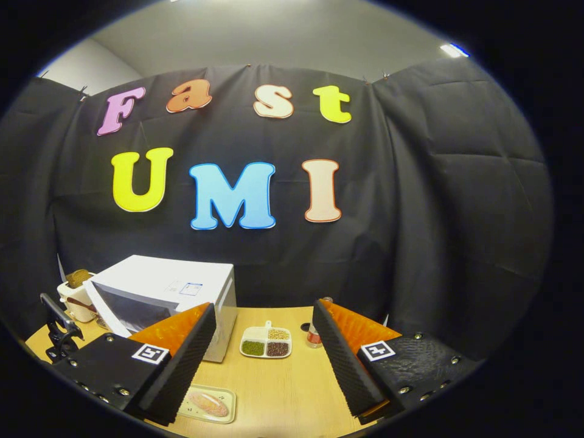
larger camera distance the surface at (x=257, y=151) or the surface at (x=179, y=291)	The surface at (x=257, y=151).
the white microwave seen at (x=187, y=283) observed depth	41 cm.
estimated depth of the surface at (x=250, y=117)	69 cm.
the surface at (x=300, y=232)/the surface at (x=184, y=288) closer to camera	The surface at (x=184, y=288).
